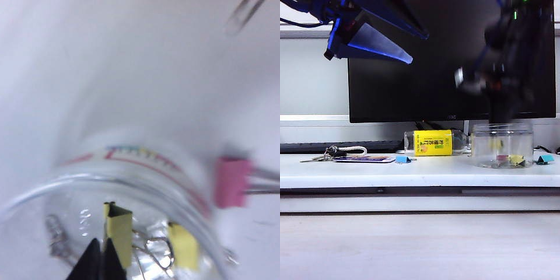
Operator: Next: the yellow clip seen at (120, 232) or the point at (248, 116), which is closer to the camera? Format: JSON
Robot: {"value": "yellow clip seen at (120, 232)"}
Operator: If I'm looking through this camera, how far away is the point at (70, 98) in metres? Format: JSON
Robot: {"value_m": 0.147}
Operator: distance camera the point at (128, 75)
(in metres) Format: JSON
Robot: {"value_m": 0.141}
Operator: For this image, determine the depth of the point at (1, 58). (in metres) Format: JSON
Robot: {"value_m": 0.145}
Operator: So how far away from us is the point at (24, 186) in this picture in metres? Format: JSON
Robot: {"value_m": 0.161}
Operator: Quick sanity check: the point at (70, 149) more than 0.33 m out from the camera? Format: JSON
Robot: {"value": false}
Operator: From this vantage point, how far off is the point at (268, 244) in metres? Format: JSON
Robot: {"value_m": 0.155}
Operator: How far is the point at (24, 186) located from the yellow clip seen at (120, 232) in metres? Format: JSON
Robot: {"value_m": 0.077}
